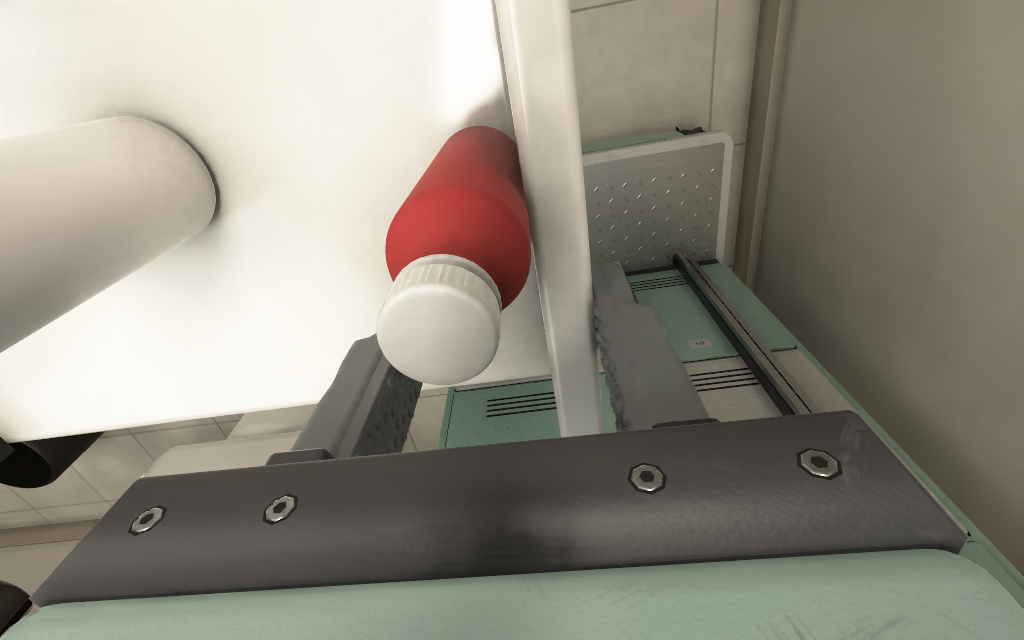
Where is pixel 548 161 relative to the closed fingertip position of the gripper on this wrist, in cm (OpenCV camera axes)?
(1.0, -3.1, -4.7)

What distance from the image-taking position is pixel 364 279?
189 mm

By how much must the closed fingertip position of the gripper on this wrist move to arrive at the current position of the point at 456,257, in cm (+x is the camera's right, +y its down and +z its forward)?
(-0.8, -0.4, -7.7)

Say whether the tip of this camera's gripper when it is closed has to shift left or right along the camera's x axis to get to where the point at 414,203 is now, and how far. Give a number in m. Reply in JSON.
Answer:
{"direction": "left", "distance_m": 0.018}

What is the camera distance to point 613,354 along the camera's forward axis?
4.02 inches

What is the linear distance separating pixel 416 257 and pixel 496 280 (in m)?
0.016

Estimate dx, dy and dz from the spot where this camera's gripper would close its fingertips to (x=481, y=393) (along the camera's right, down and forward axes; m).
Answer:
(-0.046, 0.121, 0.545)

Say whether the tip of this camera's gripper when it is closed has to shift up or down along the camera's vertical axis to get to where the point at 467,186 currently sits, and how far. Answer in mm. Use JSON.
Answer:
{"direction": "up", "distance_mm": 21}

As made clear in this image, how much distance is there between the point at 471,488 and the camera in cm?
6.1

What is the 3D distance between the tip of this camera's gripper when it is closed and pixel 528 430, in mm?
489

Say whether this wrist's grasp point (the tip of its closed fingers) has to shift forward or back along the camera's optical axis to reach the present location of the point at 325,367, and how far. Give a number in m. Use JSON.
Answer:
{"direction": "forward", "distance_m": 0.061}

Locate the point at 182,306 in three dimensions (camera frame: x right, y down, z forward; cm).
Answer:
(-14.4, -0.6, 19.6)

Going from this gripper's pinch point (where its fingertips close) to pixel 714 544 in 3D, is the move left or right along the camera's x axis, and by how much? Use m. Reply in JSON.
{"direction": "right", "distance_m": 0.023}

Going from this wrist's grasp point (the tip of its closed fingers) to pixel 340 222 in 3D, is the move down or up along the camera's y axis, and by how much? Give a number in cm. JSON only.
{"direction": "up", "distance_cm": 3.2}

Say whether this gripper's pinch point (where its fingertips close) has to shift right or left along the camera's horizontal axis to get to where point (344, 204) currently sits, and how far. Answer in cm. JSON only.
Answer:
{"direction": "left", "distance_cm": 6.3}

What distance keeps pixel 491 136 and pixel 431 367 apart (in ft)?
0.306

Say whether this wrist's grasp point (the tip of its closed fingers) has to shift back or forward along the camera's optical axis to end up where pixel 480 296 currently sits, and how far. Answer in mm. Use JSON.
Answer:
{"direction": "back", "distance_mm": 83}

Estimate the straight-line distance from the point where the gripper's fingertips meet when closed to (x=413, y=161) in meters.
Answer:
0.063

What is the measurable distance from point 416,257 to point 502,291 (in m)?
0.019

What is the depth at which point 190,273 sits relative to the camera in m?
0.188
